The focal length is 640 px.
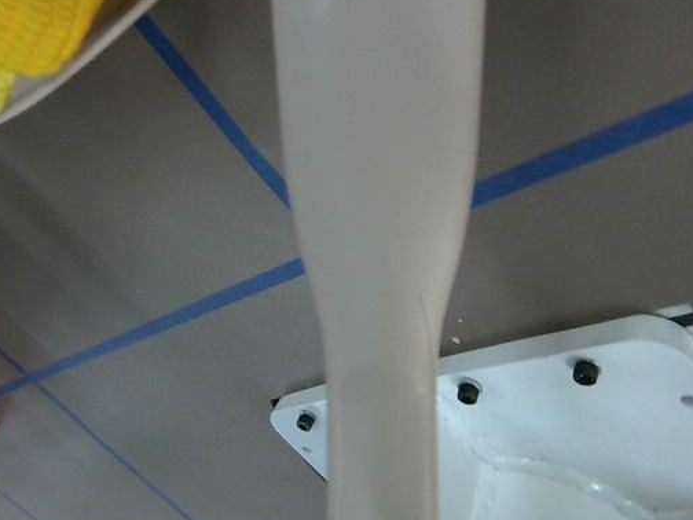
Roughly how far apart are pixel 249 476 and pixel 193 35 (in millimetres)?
375

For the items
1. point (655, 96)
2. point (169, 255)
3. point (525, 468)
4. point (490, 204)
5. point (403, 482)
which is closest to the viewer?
point (403, 482)

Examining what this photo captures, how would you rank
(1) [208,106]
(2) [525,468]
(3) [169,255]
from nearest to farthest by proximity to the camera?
(1) [208,106]
(2) [525,468]
(3) [169,255]

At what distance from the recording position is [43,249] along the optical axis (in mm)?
417

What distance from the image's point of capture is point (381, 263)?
11.1 cm

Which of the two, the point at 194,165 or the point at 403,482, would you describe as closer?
the point at 403,482

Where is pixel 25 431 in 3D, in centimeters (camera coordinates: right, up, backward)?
(-34.1, -18.2, -66.9)

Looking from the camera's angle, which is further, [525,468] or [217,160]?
[525,468]

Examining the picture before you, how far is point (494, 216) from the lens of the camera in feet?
0.862

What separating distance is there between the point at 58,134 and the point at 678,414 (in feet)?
1.082

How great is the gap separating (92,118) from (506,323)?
0.745ft

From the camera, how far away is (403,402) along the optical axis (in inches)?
4.39

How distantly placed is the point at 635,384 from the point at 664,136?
0.368 ft

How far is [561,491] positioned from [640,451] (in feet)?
0.162

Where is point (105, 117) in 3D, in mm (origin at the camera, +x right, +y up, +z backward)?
(-120, 71, -312)

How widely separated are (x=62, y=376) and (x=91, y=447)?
0.119 meters

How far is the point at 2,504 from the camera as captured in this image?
916mm

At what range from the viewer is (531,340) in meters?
0.296

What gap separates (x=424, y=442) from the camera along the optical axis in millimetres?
113

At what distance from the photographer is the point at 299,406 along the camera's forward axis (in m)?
0.392

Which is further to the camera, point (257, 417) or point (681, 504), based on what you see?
point (257, 417)

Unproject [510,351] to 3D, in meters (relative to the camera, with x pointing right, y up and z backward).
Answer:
(0.076, -0.042, -0.300)

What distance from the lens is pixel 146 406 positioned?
511mm
